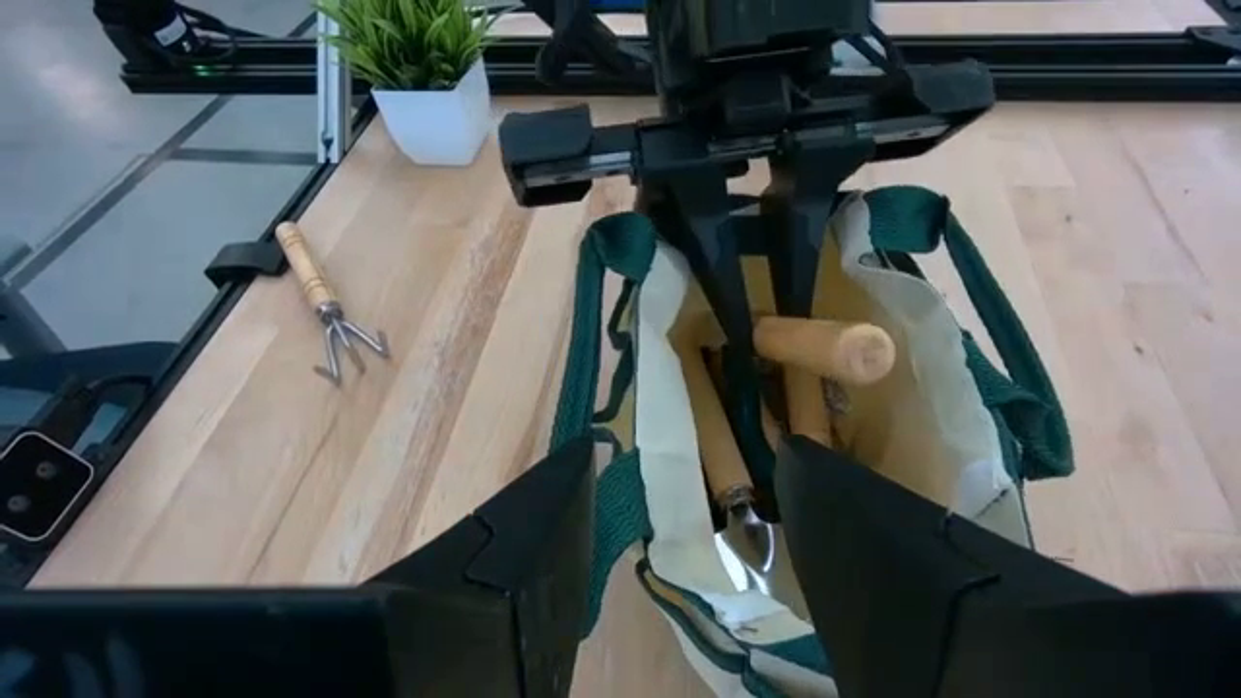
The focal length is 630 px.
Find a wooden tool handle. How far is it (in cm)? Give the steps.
Pixel: (842, 349)
Edges: (821, 375), (827, 321)
Size in the image = √((827 - 821)² + (375 - 321)²) = 54 px
Real size ≈ 1.7 cm
Depth = focal length × real size / size in the image = 630 × 1.7 / 54 = 19.8 cm
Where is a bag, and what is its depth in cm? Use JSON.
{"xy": [958, 419], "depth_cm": 18.0}
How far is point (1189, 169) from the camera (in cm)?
43.2
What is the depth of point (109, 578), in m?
0.30
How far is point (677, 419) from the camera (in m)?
0.19
